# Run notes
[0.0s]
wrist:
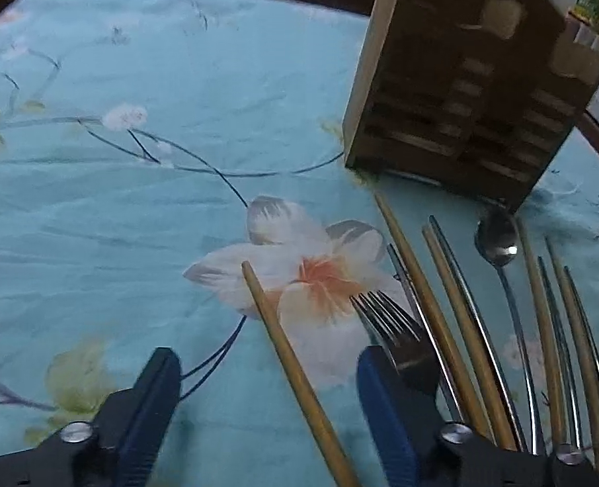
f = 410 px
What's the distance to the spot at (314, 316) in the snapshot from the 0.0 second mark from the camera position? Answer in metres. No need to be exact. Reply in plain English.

The camera is 0.18 m from the spot at (314, 316) in the snapshot from the 0.0 second mark.

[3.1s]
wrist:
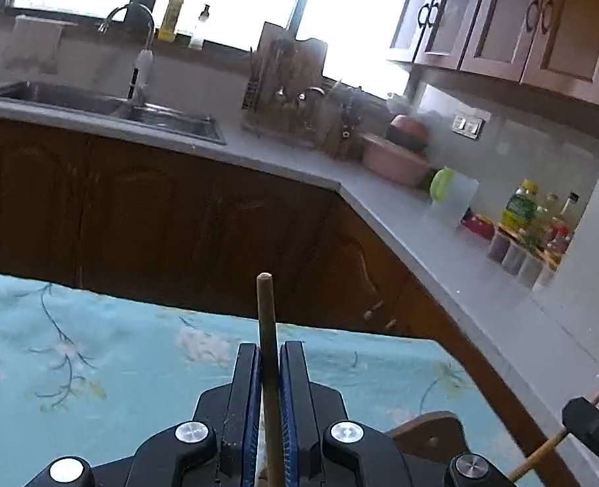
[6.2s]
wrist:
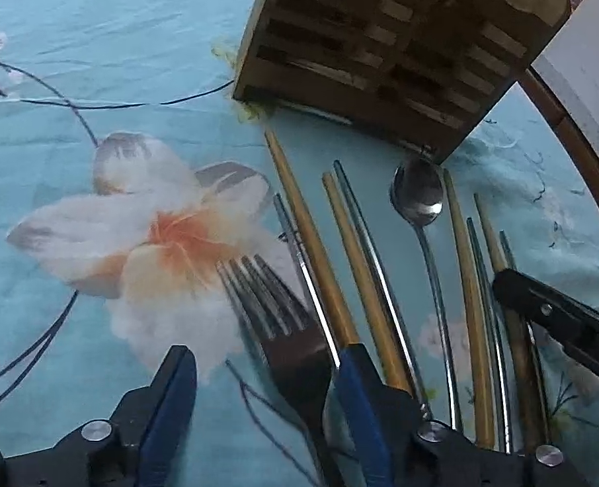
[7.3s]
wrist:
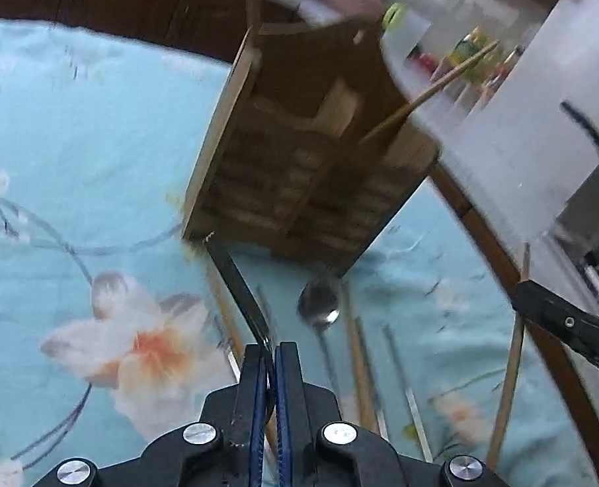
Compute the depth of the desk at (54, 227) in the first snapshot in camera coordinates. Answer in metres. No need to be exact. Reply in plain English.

Around 0.17 m.

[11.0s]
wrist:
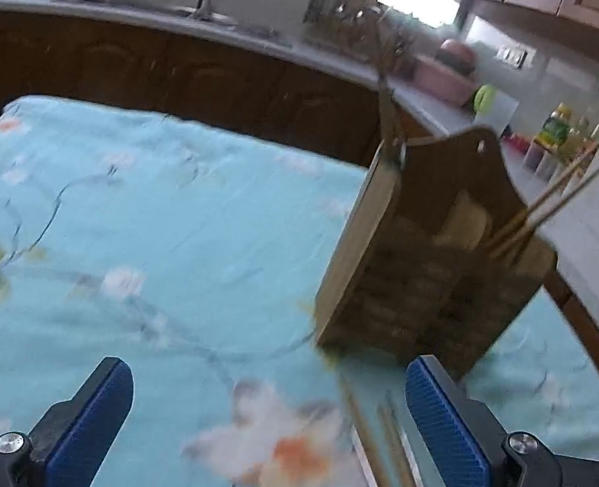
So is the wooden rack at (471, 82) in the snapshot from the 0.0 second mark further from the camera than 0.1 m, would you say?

Yes.

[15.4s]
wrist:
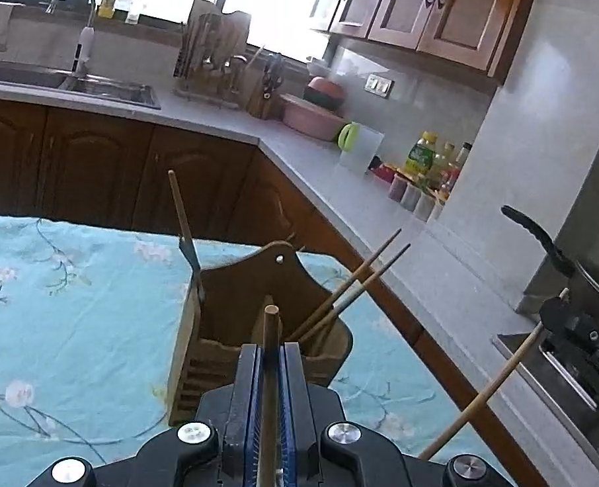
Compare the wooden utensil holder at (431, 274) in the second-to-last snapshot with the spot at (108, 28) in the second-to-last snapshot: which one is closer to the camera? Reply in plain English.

I'd say the wooden utensil holder at (431, 274) in the second-to-last snapshot.

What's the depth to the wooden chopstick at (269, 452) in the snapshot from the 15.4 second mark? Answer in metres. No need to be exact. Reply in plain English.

It's roughly 0.11 m from the lens.

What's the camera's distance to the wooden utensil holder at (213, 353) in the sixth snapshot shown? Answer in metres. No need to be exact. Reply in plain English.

Roughly 0.31 m.

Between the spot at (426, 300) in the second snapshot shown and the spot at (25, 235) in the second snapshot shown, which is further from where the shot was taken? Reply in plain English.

The spot at (25, 235) in the second snapshot shown is deeper.

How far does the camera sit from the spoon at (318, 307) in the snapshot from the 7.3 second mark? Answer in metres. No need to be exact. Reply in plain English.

Roughly 0.28 m from the viewpoint.

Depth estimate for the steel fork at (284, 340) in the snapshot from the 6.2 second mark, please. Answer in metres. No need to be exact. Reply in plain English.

About 0.14 m.

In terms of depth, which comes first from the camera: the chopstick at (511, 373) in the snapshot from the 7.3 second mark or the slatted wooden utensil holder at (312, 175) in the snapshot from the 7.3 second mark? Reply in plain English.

I'd say the chopstick.

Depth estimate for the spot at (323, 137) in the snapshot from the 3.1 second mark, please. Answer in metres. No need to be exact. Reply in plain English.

That's 1.53 m.

